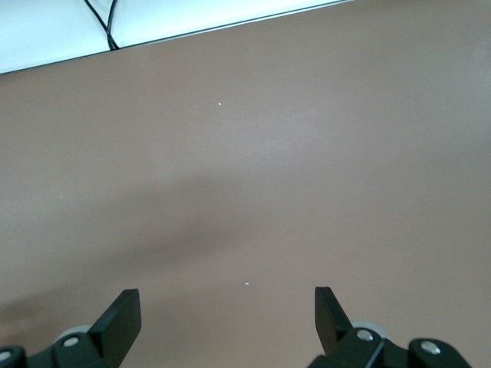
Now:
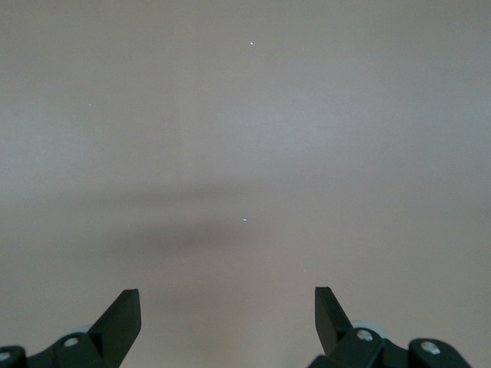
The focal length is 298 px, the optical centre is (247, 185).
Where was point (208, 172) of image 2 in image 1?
[200, 244]
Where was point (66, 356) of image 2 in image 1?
on the gripper
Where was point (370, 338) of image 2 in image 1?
on the gripper
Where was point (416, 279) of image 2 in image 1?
[431, 307]
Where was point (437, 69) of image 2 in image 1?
[410, 97]
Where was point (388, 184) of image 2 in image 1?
[385, 219]
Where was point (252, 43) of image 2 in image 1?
[220, 105]
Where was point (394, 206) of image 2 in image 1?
[395, 239]
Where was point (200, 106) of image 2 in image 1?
[179, 178]
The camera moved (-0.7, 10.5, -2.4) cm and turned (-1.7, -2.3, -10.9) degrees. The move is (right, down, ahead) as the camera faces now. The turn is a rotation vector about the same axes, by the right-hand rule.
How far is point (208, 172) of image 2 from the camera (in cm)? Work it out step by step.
Same point in image 1: (200, 244)
Lens distortion: small
With the camera's turn undone = (200, 244) rotated by (1.7, 2.3, 10.9) degrees = (203, 226)
Disparity in y = 226 - 172 = 54 px
Pixels from centre = 226 - 185 = 41 px
Depth = (focal length × move down - pixels from centre × move ahead) / disparity = (298 × 10.5 - 41 × (-2.4)) / 54 = (3129 - (-98.4)) / 54 = 3227.4 / 54 = 59.8 cm
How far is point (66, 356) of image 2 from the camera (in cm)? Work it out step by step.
Same point in image 1: it moves with the camera, so can't triangulate
Depth ≈ 9.7 cm
